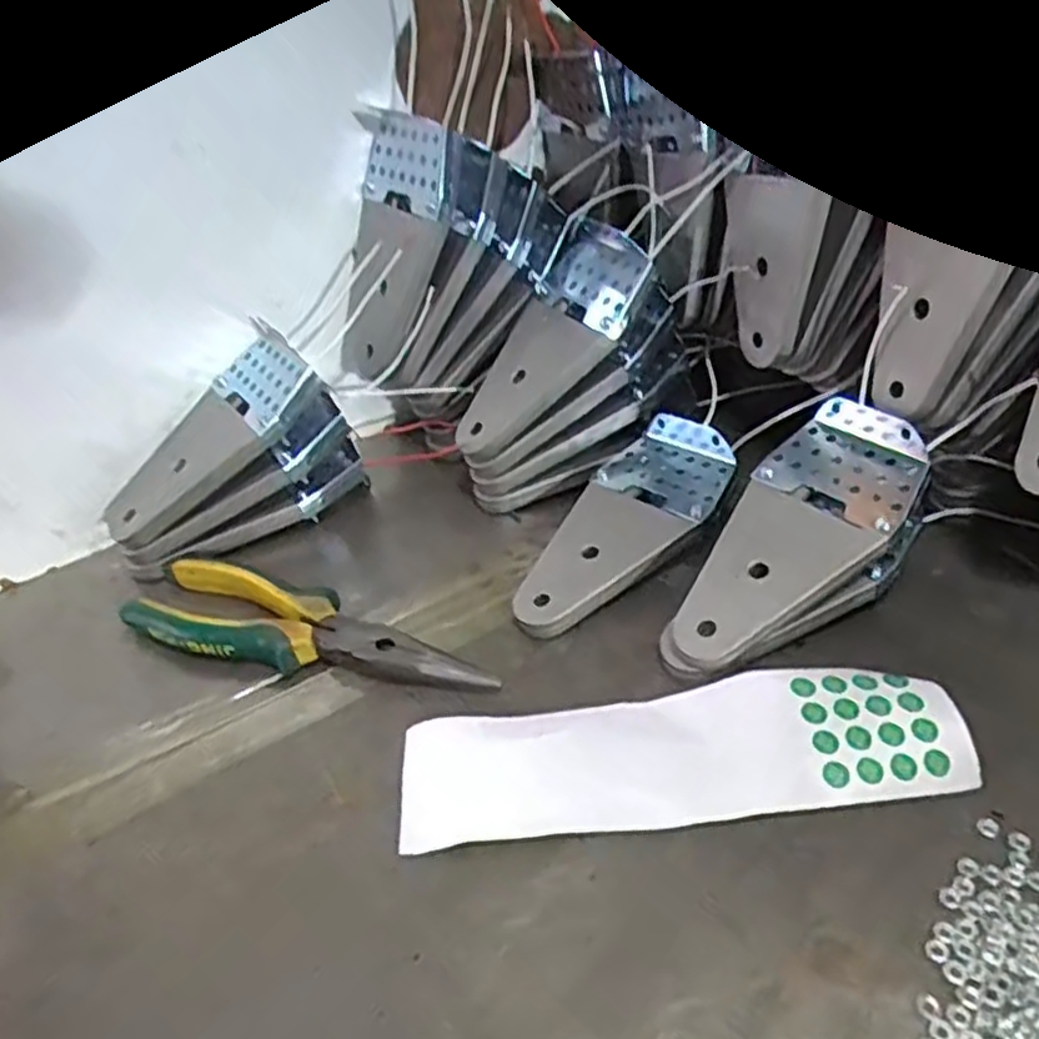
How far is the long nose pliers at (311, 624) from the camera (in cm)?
40.4
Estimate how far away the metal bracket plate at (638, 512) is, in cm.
42.8
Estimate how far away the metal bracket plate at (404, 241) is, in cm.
45.8
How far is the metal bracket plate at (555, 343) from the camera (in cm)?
45.8
